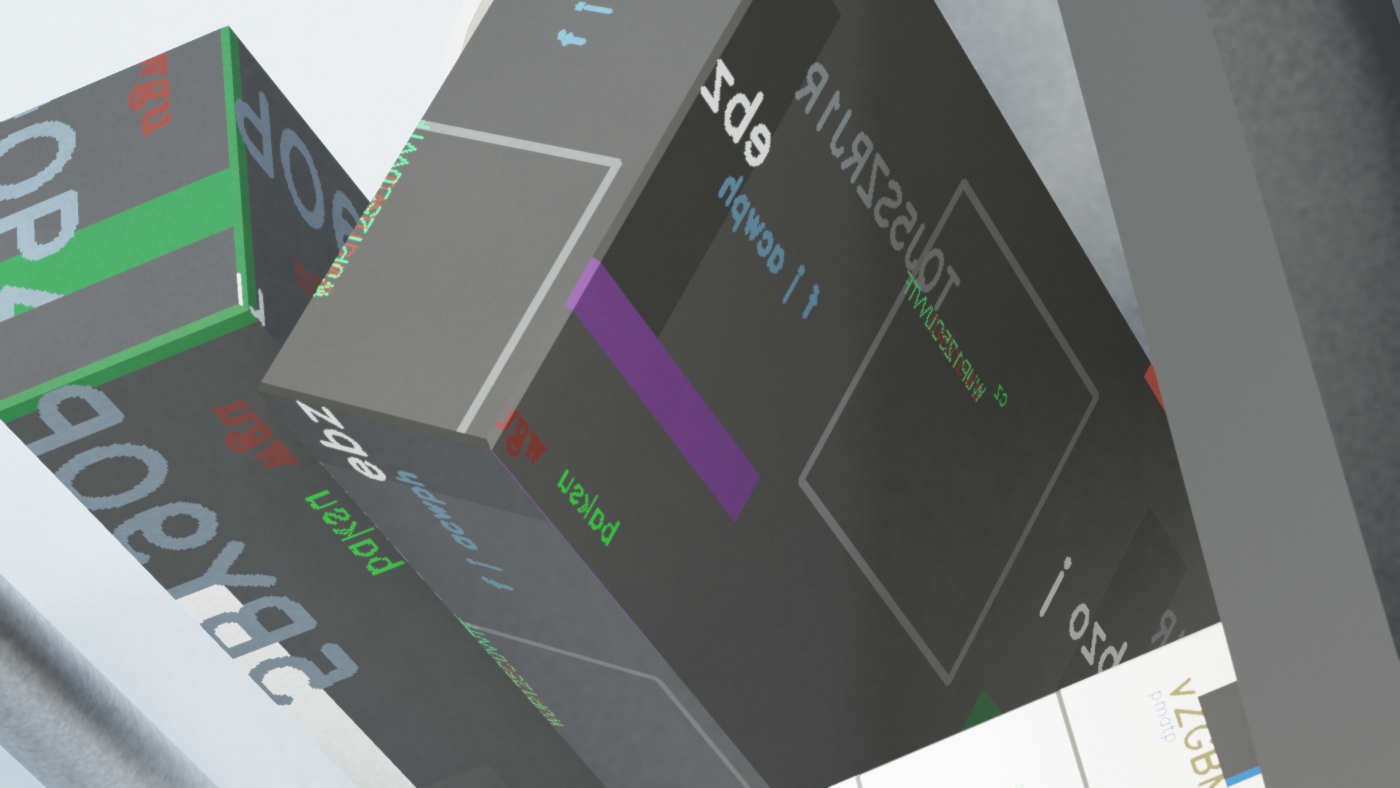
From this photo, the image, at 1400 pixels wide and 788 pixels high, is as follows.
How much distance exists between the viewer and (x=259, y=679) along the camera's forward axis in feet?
1.818

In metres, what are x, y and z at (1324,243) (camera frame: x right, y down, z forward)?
(0.064, -0.015, 0.431)

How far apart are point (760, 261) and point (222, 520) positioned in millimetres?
76

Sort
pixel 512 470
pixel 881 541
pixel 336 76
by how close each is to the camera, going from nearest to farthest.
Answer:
pixel 512 470
pixel 881 541
pixel 336 76

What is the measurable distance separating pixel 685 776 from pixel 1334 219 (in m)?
0.135

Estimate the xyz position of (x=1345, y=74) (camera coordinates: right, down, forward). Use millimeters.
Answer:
(82, -41, 541)

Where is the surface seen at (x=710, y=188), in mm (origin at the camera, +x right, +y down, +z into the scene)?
(1, -24, 499)

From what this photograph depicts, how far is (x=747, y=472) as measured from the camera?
20.30 inches

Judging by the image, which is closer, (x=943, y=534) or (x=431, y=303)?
(x=431, y=303)

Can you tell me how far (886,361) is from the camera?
0.535 m

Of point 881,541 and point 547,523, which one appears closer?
point 547,523

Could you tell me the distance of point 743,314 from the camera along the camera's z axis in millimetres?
509

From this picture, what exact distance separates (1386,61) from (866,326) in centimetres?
12.9

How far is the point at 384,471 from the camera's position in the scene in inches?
19.67

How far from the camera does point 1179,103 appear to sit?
402 millimetres

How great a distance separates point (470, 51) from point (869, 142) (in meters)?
0.051

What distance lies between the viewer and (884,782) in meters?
0.455

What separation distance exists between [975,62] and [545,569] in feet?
0.809

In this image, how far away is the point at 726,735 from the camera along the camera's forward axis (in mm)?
523

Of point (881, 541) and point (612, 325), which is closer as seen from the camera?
point (612, 325)

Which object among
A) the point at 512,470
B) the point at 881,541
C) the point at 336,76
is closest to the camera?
the point at 512,470

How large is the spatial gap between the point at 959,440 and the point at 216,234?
0.105 metres

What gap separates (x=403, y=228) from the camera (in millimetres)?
500
